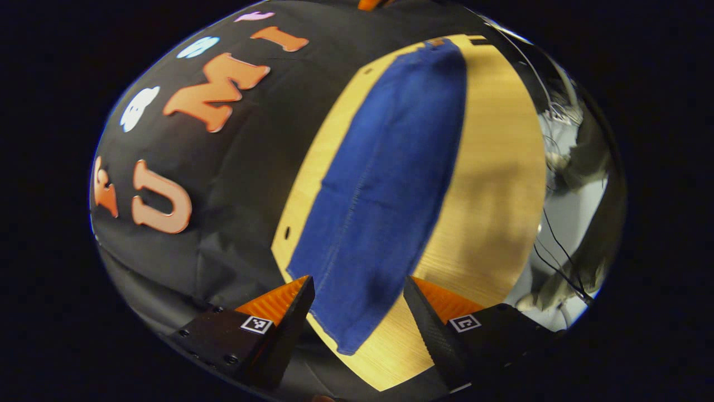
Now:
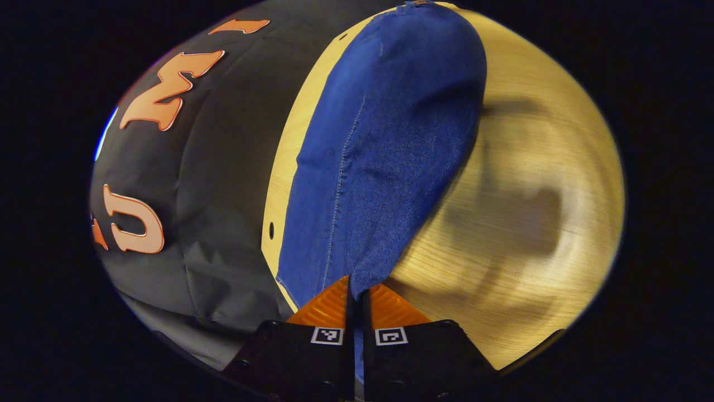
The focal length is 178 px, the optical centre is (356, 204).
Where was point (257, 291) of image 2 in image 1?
[258, 282]
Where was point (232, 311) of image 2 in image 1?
[230, 297]
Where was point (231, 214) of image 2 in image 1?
[253, 213]
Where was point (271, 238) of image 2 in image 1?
[285, 239]
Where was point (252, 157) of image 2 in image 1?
[279, 170]
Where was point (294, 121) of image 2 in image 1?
[320, 148]
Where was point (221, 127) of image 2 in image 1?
[259, 140]
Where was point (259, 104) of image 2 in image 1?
[292, 126]
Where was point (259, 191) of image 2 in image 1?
[280, 199]
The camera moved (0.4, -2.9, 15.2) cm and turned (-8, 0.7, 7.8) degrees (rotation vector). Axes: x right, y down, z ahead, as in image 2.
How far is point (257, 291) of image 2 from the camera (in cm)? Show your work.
Same point in image 1: (258, 282)
Lens distortion: too large to triangulate
Estimated depth ≈ 60.2 cm
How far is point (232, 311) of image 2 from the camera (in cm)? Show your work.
Same point in image 1: (230, 297)
Lens distortion: too large to triangulate
Estimated depth ≈ 49.0 cm
